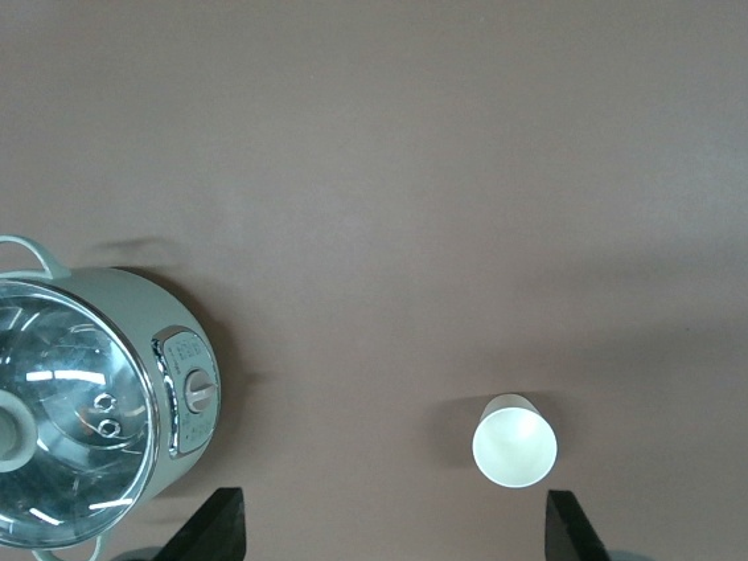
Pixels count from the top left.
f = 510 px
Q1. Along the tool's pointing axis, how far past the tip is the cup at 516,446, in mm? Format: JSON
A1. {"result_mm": 292}

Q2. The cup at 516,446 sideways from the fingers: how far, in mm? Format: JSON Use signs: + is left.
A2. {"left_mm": -90}

